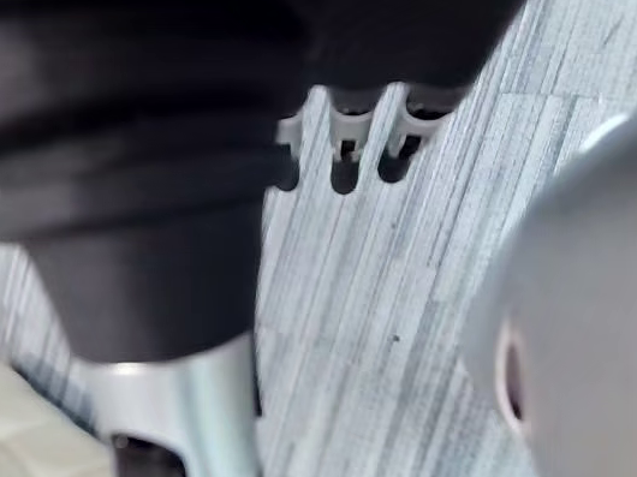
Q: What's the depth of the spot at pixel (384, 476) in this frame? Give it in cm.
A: 50.0 cm
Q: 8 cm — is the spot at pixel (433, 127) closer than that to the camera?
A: No
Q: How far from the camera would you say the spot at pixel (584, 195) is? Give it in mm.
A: 105 mm
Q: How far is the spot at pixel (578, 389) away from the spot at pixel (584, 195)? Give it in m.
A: 0.055 m
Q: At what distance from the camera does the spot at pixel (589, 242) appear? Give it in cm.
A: 10.0 cm
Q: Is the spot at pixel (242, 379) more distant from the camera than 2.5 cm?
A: Yes
